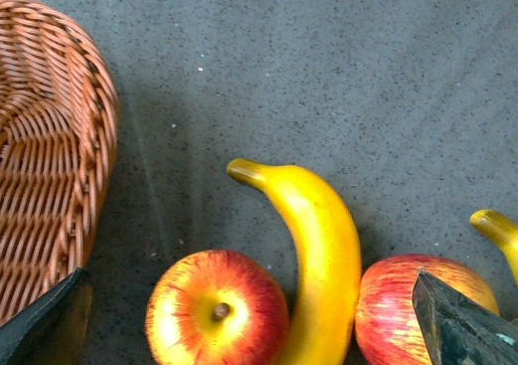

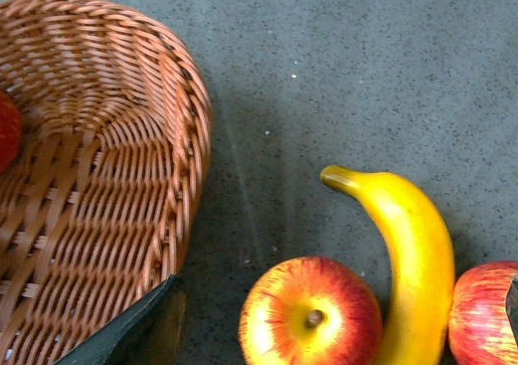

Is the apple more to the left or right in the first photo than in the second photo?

Left.

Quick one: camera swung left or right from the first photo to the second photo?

Left.

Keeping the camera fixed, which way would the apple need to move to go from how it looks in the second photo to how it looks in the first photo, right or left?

Left.

